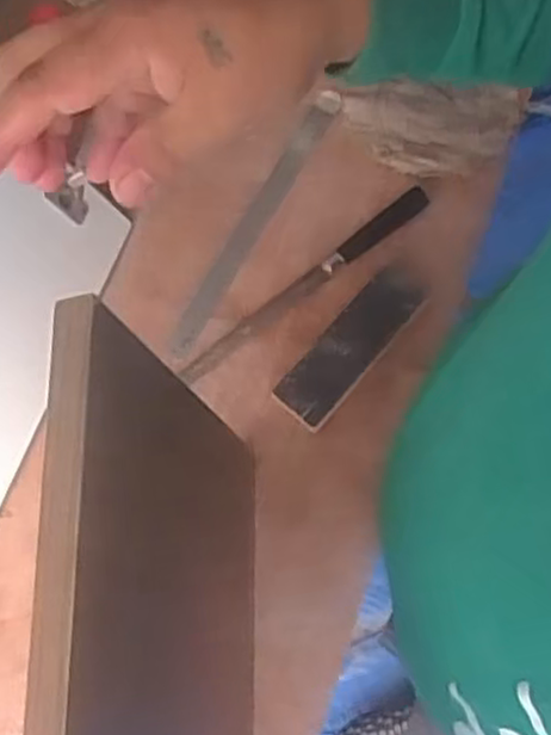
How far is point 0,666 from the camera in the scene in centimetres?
78.8

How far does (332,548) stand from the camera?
2.581 feet

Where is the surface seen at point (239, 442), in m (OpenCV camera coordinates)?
(-0.034, 0.071, 0.792)

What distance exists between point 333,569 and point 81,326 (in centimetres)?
49.7

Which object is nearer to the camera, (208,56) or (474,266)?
(208,56)

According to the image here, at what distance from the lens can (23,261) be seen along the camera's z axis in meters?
0.796

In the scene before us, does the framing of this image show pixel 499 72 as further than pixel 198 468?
No

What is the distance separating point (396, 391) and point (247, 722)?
1.077ft

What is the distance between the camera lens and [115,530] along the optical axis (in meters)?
0.754

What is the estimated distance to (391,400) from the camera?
0.796 meters

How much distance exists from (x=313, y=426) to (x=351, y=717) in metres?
0.742

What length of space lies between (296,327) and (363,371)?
3.33 inches

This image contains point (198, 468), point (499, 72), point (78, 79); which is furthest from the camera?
point (198, 468)

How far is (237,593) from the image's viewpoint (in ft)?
2.538

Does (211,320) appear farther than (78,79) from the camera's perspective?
Yes

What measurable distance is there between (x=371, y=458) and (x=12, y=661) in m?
0.382

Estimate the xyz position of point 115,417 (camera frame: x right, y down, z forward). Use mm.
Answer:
(-143, 44, 755)

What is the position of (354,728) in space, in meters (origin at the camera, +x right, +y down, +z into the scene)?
(0.123, 0.552, 1.258)

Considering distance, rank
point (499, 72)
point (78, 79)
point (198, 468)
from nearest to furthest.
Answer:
point (78, 79) < point (499, 72) < point (198, 468)

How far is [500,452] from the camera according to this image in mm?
304

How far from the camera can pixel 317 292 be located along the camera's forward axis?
32.54 inches

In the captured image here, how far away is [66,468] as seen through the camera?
1.129 ft

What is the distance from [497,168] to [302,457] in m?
0.365
